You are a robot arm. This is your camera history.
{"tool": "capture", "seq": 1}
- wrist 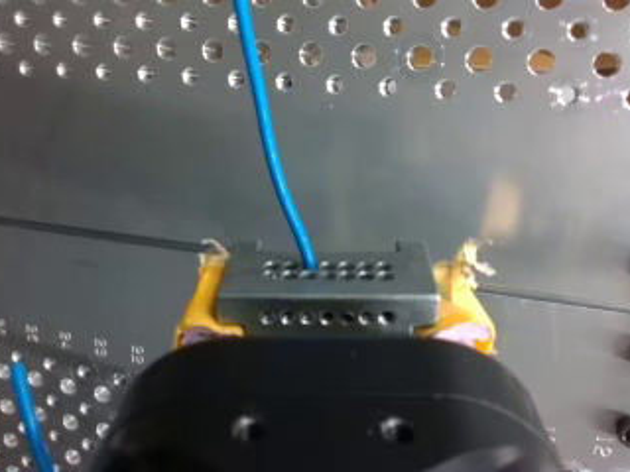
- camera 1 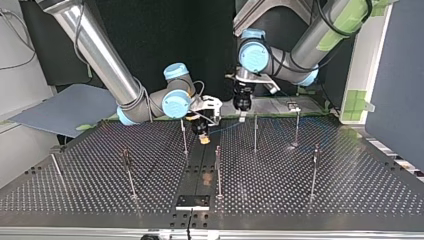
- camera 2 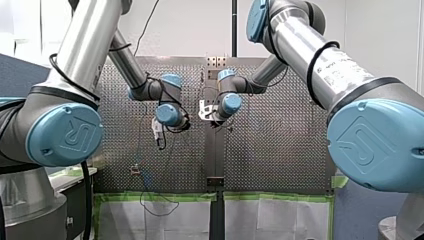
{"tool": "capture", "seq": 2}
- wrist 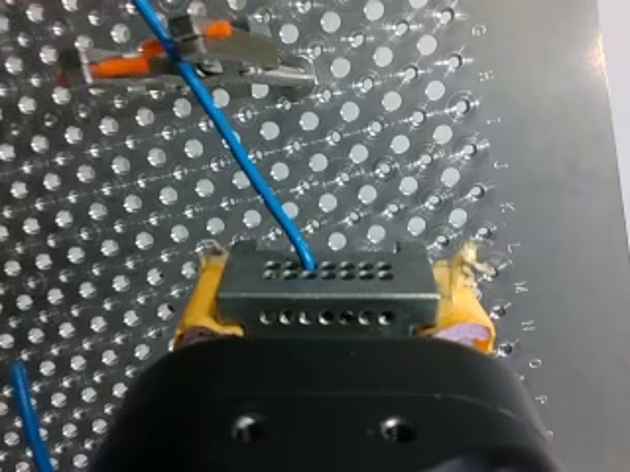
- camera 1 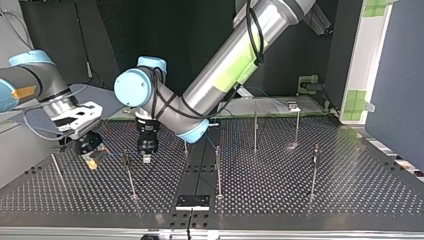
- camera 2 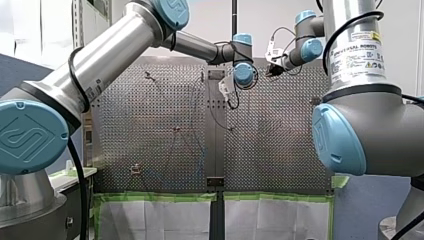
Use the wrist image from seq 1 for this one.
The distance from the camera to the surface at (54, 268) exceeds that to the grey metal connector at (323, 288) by 6.5 inches.
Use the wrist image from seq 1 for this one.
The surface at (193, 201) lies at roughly 9.8 inches from the camera.
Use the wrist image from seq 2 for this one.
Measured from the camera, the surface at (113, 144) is 12.0 inches away.
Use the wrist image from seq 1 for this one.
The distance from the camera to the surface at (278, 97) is 8.9 inches.
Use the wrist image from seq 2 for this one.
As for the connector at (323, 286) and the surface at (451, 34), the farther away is the surface at (451, 34).
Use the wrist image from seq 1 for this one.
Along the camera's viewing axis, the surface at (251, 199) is 9.5 inches out.
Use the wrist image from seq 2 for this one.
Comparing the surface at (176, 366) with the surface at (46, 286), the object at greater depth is the surface at (46, 286).
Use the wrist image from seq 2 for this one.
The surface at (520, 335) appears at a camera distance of 11.4 inches.
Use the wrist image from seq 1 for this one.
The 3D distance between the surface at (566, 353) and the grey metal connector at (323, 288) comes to 5.4 inches.
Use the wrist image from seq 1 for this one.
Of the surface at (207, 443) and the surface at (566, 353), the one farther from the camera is the surface at (566, 353).
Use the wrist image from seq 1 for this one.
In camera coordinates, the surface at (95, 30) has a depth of 9.7 inches.
